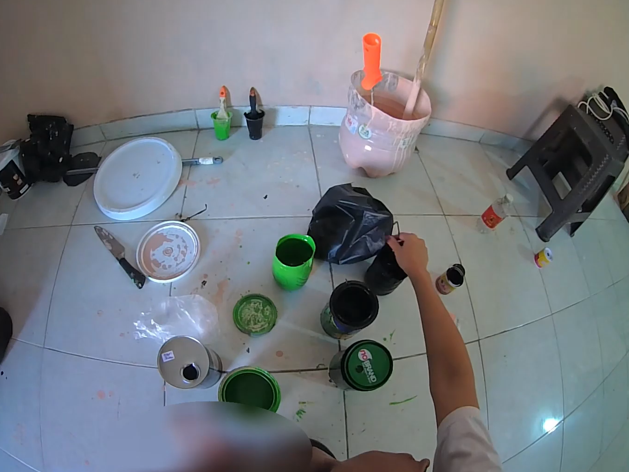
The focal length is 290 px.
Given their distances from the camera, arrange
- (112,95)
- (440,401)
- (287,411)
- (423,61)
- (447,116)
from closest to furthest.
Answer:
(440,401)
(287,411)
(423,61)
(112,95)
(447,116)

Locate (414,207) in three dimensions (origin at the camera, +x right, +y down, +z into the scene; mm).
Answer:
(314, -87, 856)

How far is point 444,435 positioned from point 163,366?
0.458 meters

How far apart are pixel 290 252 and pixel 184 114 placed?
0.673m

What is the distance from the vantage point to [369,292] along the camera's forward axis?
0.554m

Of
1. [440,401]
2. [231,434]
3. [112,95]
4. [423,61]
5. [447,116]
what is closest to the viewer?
[440,401]

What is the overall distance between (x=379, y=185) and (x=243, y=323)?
579 mm

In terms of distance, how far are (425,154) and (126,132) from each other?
112.5 centimetres

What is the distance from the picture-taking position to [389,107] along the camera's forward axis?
83.0 cm

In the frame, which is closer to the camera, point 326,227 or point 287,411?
point 287,411

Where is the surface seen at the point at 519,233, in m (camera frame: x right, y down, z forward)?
(0.766, -0.006, 0.863)

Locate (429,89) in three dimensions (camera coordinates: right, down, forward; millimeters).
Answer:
(412, -499, 838)

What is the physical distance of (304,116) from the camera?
93.9 centimetres

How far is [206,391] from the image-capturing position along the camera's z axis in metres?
0.519

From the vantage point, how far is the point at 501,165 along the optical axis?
40.78 inches

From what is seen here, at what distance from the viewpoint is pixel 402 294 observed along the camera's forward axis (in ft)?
2.359

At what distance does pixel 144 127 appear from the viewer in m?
0.866

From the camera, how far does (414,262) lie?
20.62 inches

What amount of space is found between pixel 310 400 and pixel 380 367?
0.601 ft

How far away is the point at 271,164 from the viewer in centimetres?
87.0

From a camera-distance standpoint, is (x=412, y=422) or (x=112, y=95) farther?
(x=112, y=95)

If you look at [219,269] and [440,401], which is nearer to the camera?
[440,401]

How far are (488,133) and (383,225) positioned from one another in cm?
83.7
